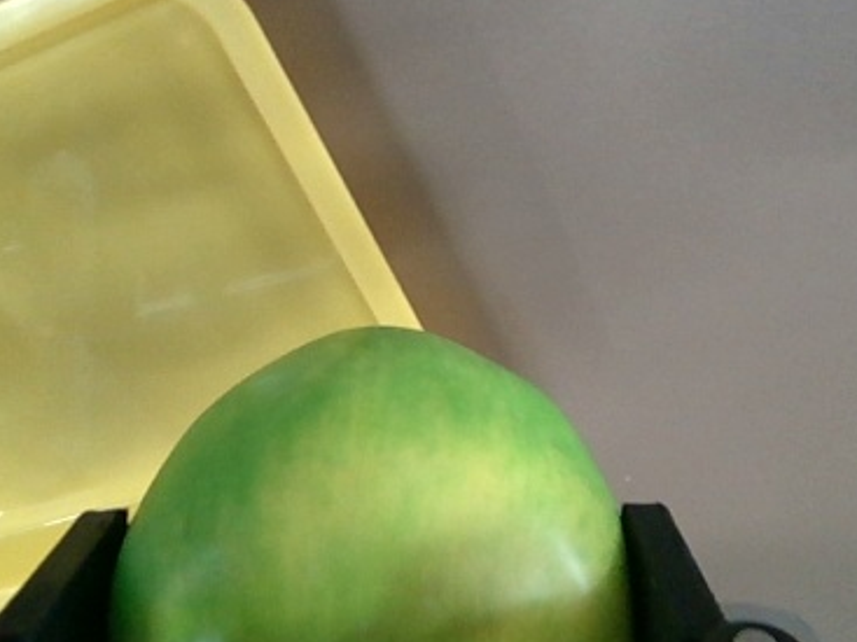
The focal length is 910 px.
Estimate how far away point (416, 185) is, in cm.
34.0
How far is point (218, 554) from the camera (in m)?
0.119
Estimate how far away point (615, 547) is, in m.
0.137
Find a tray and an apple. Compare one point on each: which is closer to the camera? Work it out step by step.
Tray: at (33, 225), depth ≈ 35.9 cm
Apple: at (374, 549), depth ≈ 11.8 cm
Depths: 11.8 < 35.9
Answer: apple
